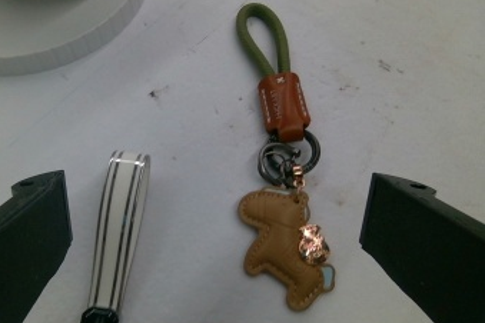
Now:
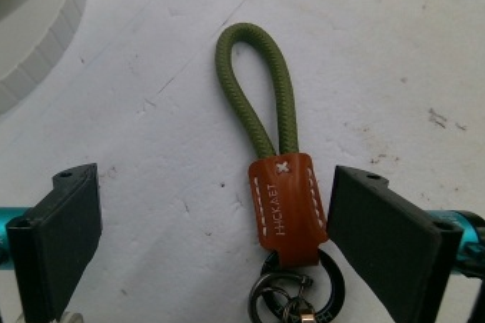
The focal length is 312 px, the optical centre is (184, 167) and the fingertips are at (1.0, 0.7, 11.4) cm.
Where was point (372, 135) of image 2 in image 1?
[341, 73]
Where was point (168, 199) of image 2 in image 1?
[203, 105]
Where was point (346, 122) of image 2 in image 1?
[324, 65]
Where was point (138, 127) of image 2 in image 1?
[183, 64]
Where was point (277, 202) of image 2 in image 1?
[276, 99]
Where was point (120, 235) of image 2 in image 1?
[171, 125]
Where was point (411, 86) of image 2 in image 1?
[367, 46]
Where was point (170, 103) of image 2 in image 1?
[205, 50]
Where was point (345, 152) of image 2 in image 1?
[322, 83]
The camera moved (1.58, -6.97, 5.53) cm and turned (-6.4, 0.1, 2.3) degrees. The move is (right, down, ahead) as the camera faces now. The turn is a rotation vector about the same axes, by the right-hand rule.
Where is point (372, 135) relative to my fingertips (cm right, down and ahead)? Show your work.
Match in image 1: (341, 73)
Lens distortion: small
With the camera's turn undone = (341, 73) rotated by (6.4, -0.1, -2.3) degrees = (342, 27)
Parallax in y = 27 - 135 = -108 px
Pixels from centre = 27 - 167 = -140 px
Depth = (focal length * move down - pixels from centre * move ahead) / parallax = (312 * (-6.97) - (-140) * 5.53) / (-108) = (-2174.64 - (-774.2)) / (-108) = -1400.44 / (-108) = 13.0 cm
Right of the camera = (x - centre x) * depth / focal length = (372 - 184) * 13.0 / 312 = 7.8 cm
Down from the camera = (y - centre y) * depth / focal length = (135 - 167) * 13.0 / 312 = -1.3 cm
Offset = (right, down, depth) - fingertips = (7.8, -1.3, 13.0) - (1.0, 0.7, 11.4) = (6.8, -2.0, 1.6) cm
Would closing now pinch that exact spot? no
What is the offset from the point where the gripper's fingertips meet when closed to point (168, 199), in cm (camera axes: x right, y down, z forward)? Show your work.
Match in image 1: (203, 105)
Lens distortion: small
With the camera's turn undone = (203, 105) rotated by (6.4, -0.1, -2.3) degrees = (200, 67)
Parallax in y = 67 - 199 = -132 px
Pixels from centre = 67 - 167 = -100 px
Depth = (focal length * move down - pixels from centre * move ahead) / parallax = (312 * (-6.97) - (-100) * 5.53) / (-132) = (-2174.64 - (-553)) / (-132) = -1621.64 / (-132) = 12.3 cm
Right of the camera = (x - centre x) * depth / focal length = (168 - 184) * 12.3 / 312 = -0.6 cm
Down from the camera = (y - centre y) * depth / focal length = (199 - 167) * 12.3 / 312 = 1.3 cm
Offset = (right, down, depth) - fingertips = (-0.6, 1.3, 12.3) - (1.0, 0.7, 11.4) = (-1.6, 0.6, 0.9) cm
Would closing now pinch that exact spot? maybe
